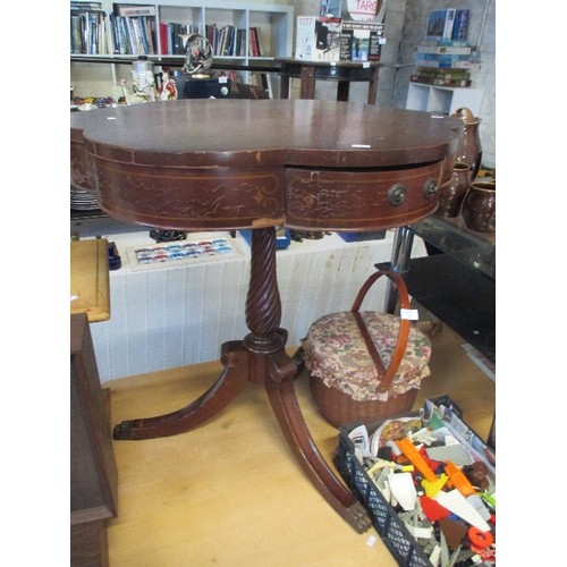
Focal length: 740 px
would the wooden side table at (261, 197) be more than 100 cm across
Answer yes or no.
no

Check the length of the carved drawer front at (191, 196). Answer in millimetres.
344 mm end to end.

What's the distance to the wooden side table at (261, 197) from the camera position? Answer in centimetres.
Roughly 138.9 cm from the viewpoint.

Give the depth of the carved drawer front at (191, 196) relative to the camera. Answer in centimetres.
About 137.4 cm from the camera.

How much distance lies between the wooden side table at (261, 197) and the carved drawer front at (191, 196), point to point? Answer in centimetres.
They're about 13.1 cm apart.

